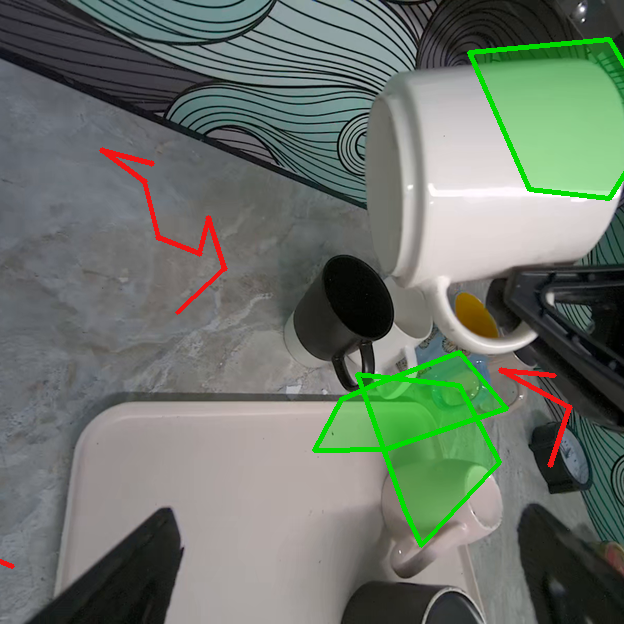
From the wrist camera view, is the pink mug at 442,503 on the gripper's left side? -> No.
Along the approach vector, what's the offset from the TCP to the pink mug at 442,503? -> ~15.6 cm.
